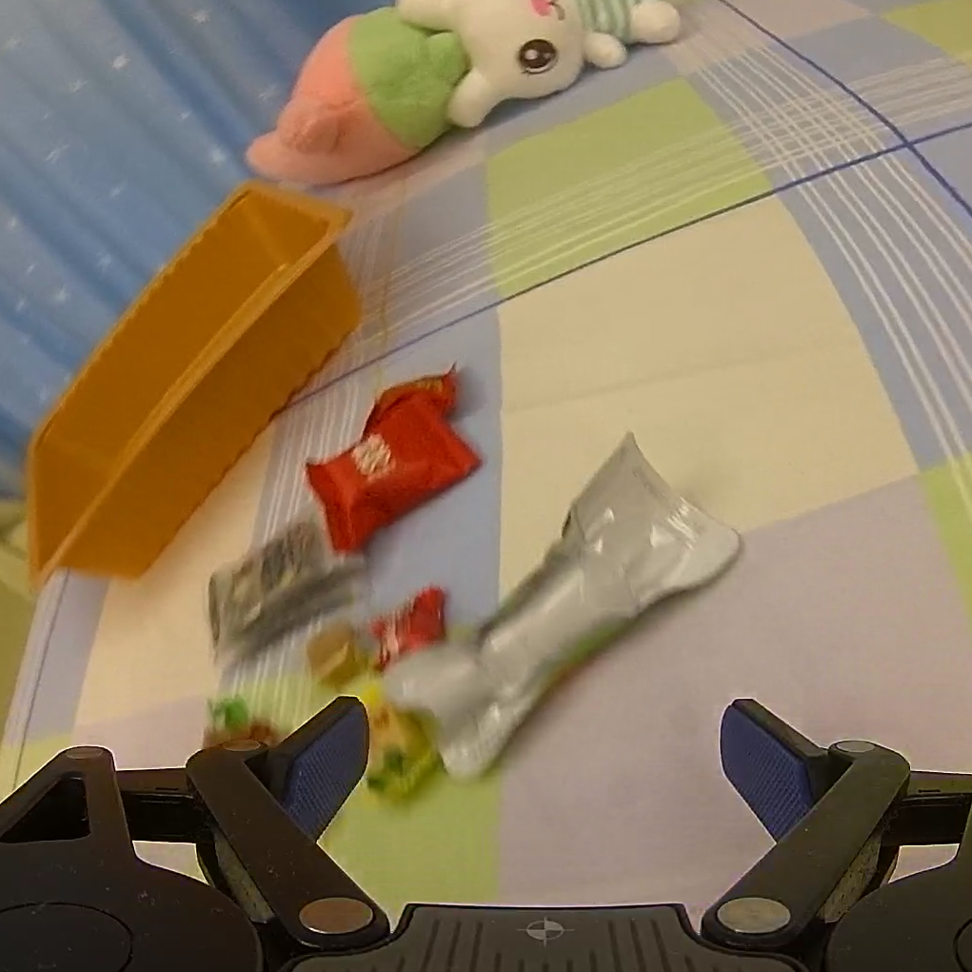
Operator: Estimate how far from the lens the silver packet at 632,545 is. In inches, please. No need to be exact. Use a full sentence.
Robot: Along the camera's viewing axis, the silver packet at 632,545 is 8 inches out.
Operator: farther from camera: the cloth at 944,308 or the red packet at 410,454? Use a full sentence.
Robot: Of the cloth at 944,308 and the red packet at 410,454, the more distant from the viewpoint is the red packet.
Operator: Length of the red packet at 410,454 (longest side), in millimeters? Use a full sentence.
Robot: A ruler laid along the red packet at 410,454 would read about 63 millimeters.
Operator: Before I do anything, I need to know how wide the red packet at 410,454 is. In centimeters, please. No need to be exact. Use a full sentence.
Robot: A grasp on the red packet at 410,454 requires a jaw opening of about 4 centimeters.
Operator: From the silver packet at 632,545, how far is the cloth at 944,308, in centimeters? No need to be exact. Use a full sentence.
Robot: The vector from the silver packet at 632,545 to the cloth at 944,308 has a length of 15 centimeters.
